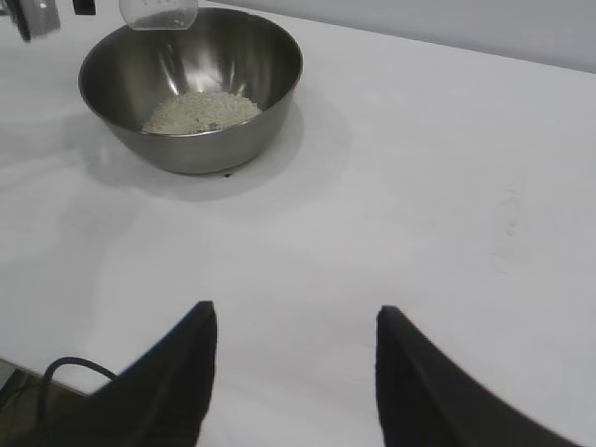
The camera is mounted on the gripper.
depth to the spot at pixel column 307, row 368 - 348 mm
sensor-to-spot at pixel column 68, row 212 distance - 437 mm
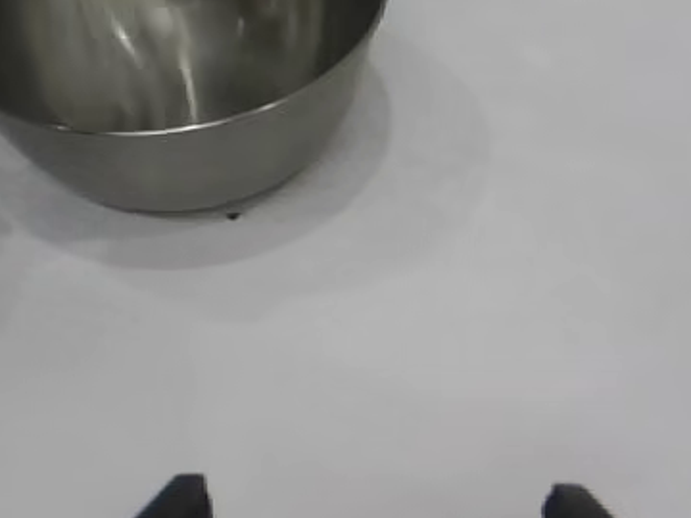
depth to the spot at pixel column 388, row 198 - 478 mm
sensor-to-spot at pixel column 296, row 150 distance - 432 mm
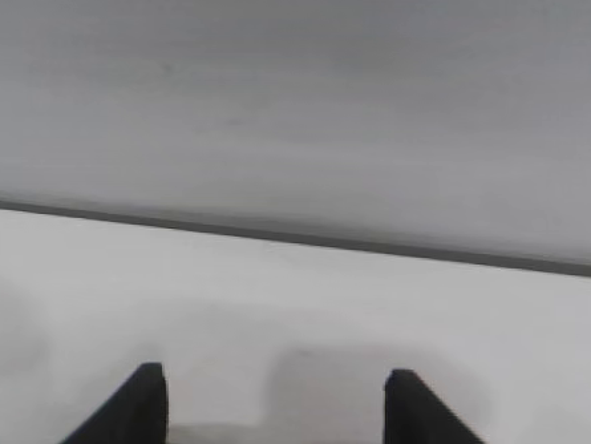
depth to the spot at pixel column 145, row 45 - 302 mm
sensor-to-spot at pixel column 177, row 160 distance - 377 mm
